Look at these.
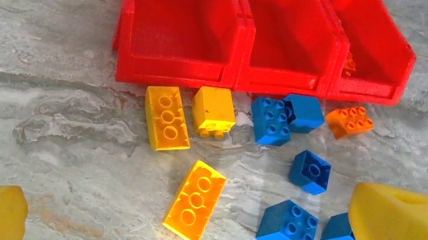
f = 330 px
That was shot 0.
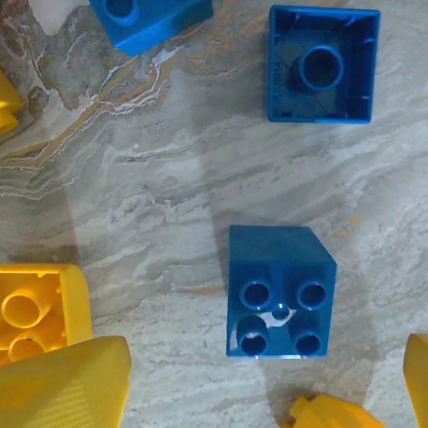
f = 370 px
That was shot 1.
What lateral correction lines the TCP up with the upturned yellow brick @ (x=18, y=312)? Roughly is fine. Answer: 8 cm left
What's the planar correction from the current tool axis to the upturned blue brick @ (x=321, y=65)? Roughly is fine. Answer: 2 cm right, then 7 cm up
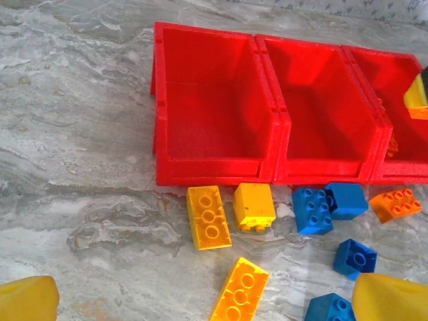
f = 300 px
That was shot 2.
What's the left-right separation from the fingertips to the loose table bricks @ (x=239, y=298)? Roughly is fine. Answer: 3 cm right
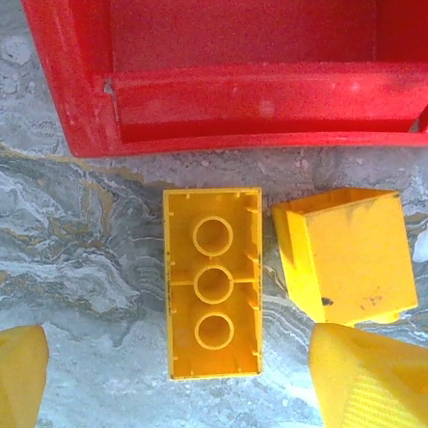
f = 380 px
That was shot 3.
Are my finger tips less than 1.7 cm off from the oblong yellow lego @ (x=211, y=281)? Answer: Nope
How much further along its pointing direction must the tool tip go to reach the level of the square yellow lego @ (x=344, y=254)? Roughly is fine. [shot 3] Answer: 3 cm
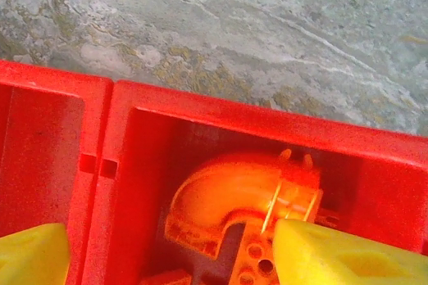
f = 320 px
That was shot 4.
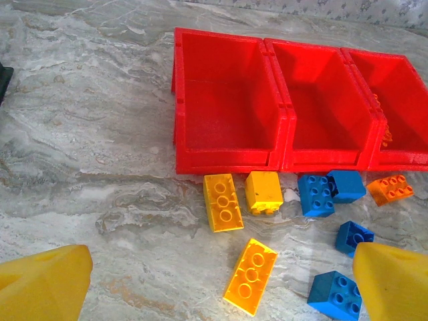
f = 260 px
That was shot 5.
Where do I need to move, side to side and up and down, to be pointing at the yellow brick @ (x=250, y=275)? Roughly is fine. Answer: 3 cm right, then 14 cm down
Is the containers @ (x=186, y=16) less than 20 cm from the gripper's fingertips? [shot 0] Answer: Nope
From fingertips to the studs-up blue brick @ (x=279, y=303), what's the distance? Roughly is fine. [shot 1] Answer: 2 cm
